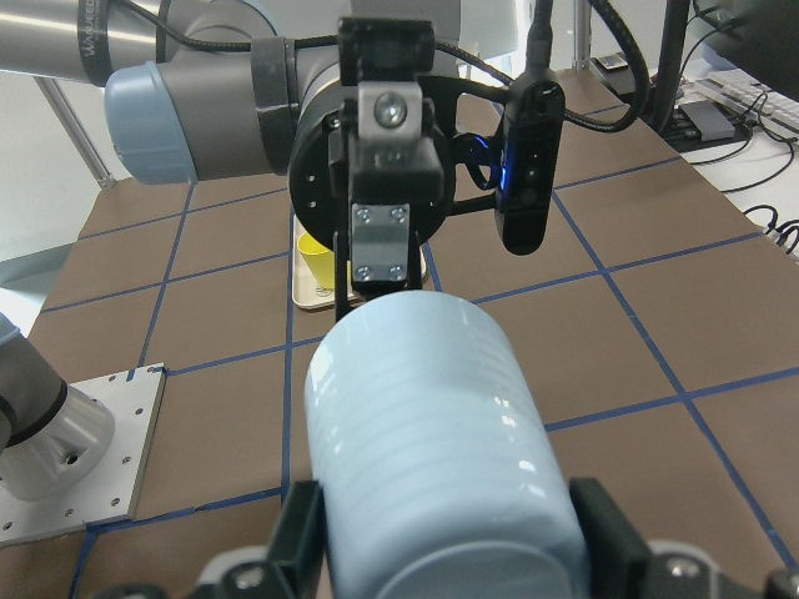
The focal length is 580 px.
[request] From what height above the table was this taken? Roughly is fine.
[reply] 59 centimeters
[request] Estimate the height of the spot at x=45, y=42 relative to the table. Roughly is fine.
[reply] 51 centimeters
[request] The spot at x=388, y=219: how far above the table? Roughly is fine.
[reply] 44 centimeters
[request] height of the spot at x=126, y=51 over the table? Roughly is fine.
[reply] 49 centimeters
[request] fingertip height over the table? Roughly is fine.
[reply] 44 centimeters
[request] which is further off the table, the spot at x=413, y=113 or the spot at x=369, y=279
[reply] the spot at x=413, y=113
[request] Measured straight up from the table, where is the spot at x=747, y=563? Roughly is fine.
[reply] 0 centimeters
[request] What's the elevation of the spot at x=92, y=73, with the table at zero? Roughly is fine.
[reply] 48 centimeters
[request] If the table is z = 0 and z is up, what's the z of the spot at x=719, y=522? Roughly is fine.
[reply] 0 centimeters
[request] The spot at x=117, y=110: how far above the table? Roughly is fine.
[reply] 48 centimeters
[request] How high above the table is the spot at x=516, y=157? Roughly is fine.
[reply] 43 centimeters
